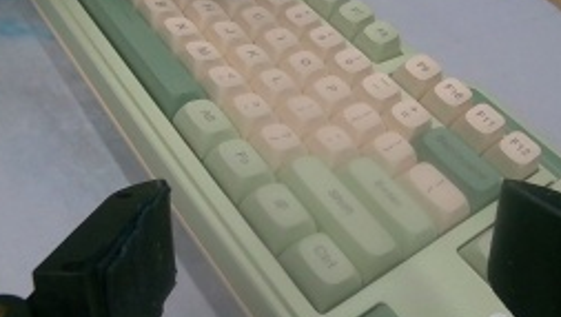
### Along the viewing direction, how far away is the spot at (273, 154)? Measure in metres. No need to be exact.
0.18

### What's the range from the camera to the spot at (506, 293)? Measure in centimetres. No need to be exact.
9

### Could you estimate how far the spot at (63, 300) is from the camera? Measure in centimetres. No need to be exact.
7

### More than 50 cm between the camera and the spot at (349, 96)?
no

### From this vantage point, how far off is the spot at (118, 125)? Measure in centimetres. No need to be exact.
20

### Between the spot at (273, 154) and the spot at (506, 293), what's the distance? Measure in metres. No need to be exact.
0.10

